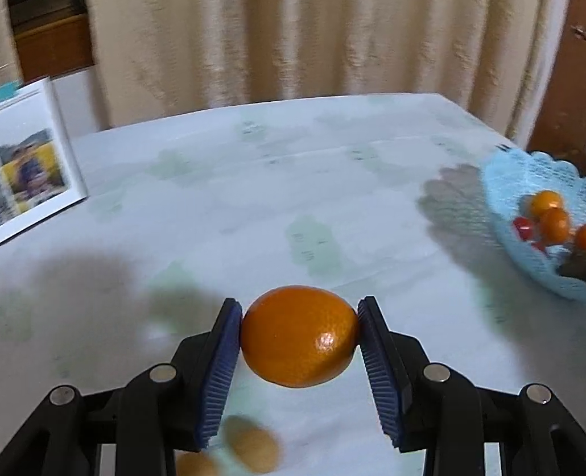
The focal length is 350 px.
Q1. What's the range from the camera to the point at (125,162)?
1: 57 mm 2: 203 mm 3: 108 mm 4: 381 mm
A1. 4

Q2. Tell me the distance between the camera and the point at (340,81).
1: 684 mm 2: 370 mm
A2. 1

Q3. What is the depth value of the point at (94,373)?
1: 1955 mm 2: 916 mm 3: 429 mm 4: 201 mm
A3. 4

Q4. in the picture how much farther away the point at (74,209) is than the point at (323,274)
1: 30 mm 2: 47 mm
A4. 2

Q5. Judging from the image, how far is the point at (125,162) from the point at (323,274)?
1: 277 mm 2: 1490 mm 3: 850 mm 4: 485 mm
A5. 1

